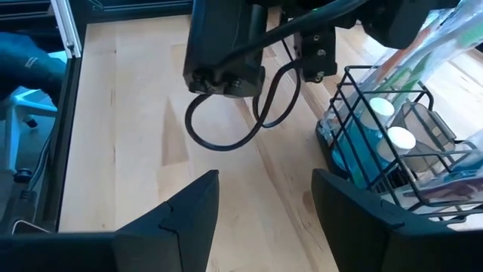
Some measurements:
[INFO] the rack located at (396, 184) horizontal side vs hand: Right
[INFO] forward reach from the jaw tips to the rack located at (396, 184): 7.8 cm
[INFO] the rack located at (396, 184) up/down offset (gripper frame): Down: 5.3 cm
